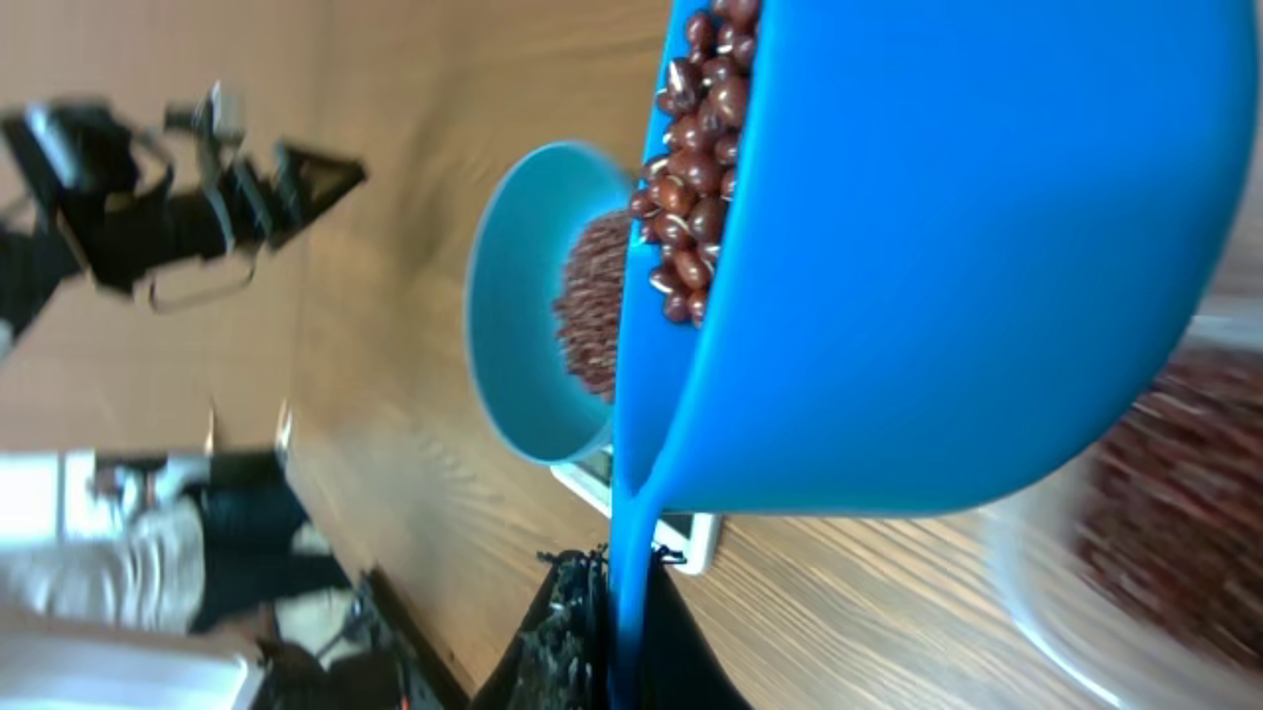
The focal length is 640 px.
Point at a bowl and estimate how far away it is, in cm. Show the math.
Pixel: (563, 186)
Endpoints: (530, 458), (556, 144)
Apparent span = √((556 - 530)² + (458 - 144)²) = 315 px
Actual span ≈ 16.8 cm
Depth = focal length · actual span / apparent span = 640 · 16.8 / 315 = 34.1 cm
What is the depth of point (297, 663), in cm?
56.8
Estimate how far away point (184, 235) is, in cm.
49.9
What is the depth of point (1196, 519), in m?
0.22
